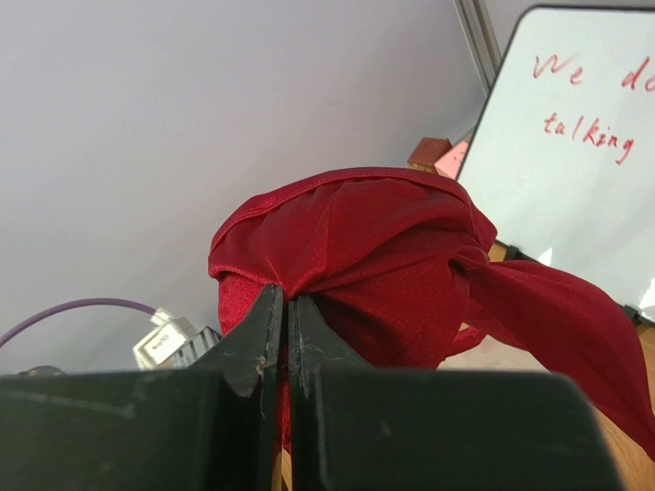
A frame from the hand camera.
From the viewpoint of this photo, point x=441, y=136 is 0.86 metres away.
Between point x=639, y=39 and point x=288, y=123, the nearer to the camera turns out to be point x=639, y=39.
Between point x=223, y=164 and point x=155, y=97, the object deeper in the scene is point x=223, y=164.
From where the picture was taken, point x=60, y=82 is about 0.53 metres away.
Point x=223, y=164 lies at a distance from point x=310, y=27 of about 0.24 metres.
From the look of it, point x=310, y=27 is 0.64 metres from the camera.
